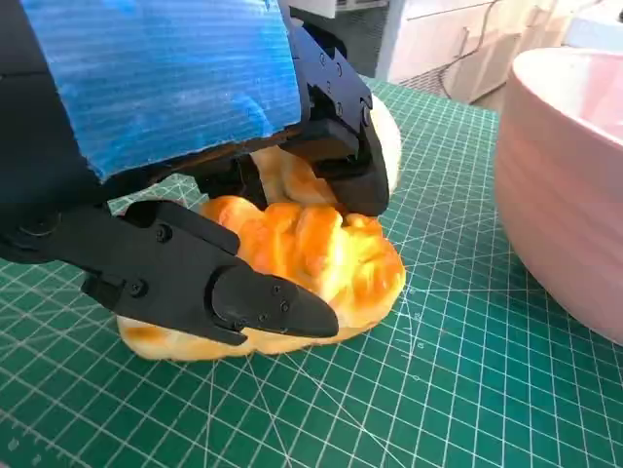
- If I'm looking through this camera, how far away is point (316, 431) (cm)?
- Point (316, 431) sits about 12.8 cm away.
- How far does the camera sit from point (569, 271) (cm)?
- Roughly 14.6 cm.
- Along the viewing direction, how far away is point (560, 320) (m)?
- Approximately 0.185 m.
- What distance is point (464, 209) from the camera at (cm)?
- 25.0 cm from the camera.
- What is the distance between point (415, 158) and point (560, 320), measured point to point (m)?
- Best guess: 0.156 m.
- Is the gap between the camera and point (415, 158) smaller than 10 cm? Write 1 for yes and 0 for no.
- 0
